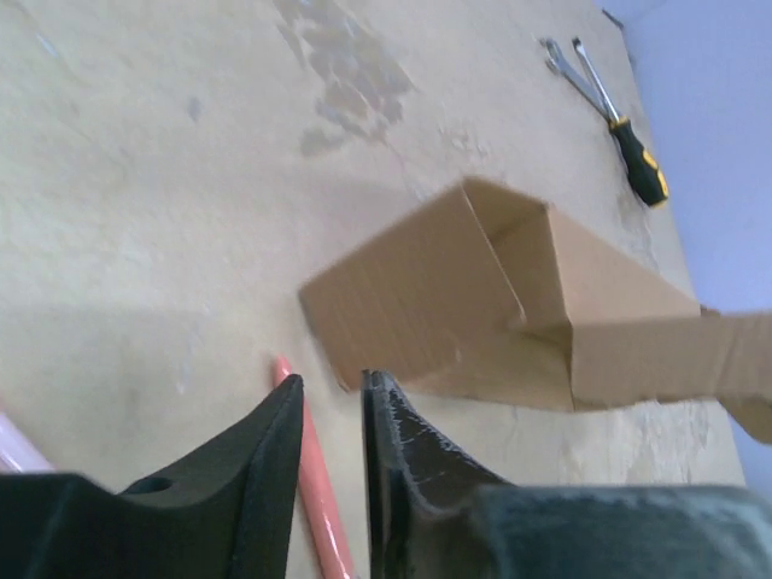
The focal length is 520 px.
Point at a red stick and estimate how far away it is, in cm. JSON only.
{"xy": [315, 481], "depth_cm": 19.8}
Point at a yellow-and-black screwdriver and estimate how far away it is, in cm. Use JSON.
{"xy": [648, 186], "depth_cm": 55.0}
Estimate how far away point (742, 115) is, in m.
0.647
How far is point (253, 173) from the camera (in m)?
0.226
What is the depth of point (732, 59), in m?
0.661
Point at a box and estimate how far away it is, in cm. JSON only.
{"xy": [489, 302], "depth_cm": 16.4}
